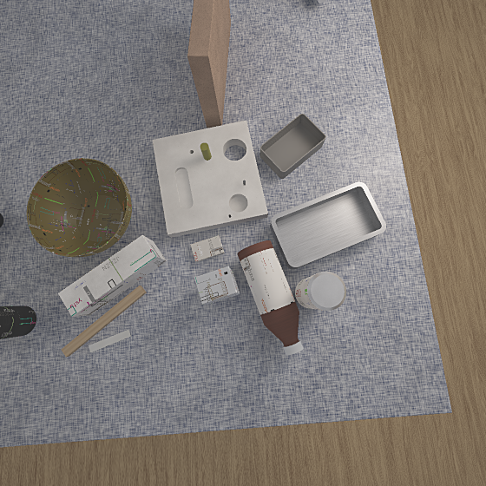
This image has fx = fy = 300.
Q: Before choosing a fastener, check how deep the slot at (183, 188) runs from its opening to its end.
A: 0.6 centimetres.
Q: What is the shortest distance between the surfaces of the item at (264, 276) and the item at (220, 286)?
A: 1.9 centimetres.
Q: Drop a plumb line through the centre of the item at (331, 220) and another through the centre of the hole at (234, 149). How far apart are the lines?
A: 22.1 centimetres.
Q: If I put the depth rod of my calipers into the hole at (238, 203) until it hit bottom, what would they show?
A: 1.3 centimetres.
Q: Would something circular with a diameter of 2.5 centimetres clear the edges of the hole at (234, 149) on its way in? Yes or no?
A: Yes.
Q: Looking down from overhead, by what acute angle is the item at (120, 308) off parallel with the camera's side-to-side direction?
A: 40°.
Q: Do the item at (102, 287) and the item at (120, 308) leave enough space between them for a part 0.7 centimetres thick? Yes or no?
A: Yes.
